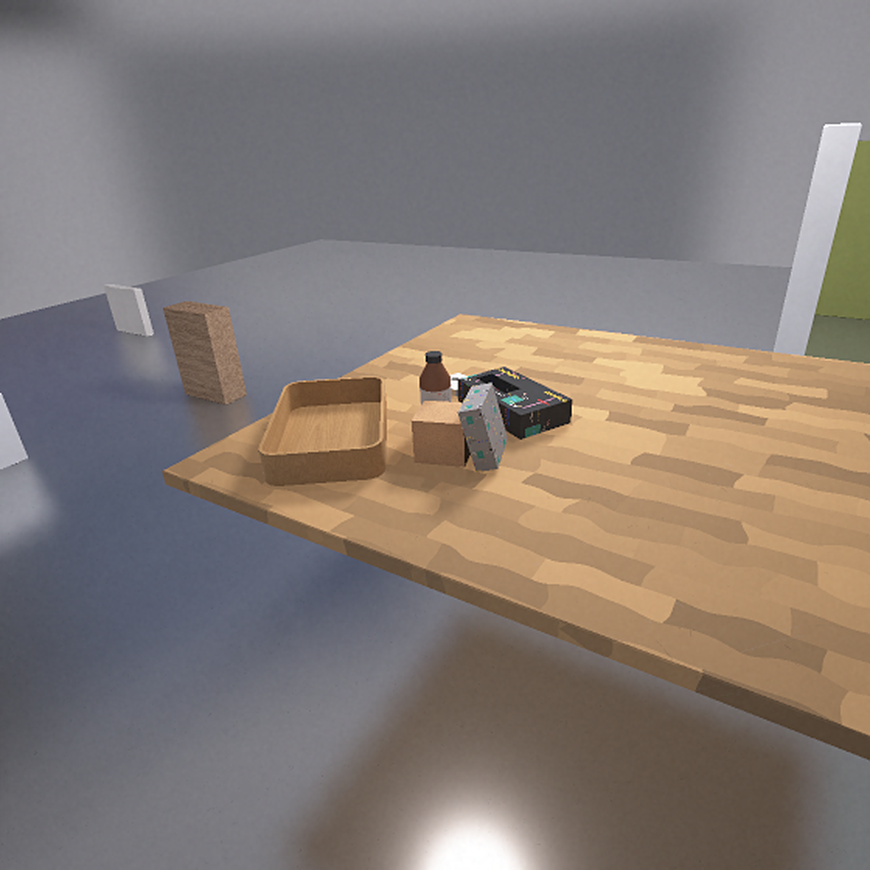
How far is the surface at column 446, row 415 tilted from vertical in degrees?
89°

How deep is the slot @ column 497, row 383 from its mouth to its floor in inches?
1.0 inches

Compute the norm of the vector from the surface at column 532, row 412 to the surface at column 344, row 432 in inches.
13.9 inches

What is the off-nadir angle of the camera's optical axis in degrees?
63°

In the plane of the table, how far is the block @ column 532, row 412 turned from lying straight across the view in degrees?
60°

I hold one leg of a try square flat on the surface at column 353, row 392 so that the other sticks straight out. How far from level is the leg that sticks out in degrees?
0°

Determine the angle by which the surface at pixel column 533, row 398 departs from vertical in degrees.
90°

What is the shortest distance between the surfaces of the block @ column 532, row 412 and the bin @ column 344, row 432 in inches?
5.8 inches

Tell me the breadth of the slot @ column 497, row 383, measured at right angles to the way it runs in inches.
1.6 inches

